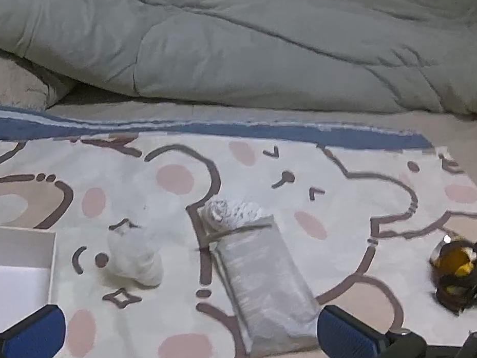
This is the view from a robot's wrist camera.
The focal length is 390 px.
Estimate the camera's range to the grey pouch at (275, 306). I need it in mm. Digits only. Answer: 338
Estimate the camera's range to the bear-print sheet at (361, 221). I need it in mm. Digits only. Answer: 462
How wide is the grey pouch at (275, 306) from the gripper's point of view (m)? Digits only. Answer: 0.070
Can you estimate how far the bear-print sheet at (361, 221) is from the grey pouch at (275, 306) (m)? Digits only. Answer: 0.205
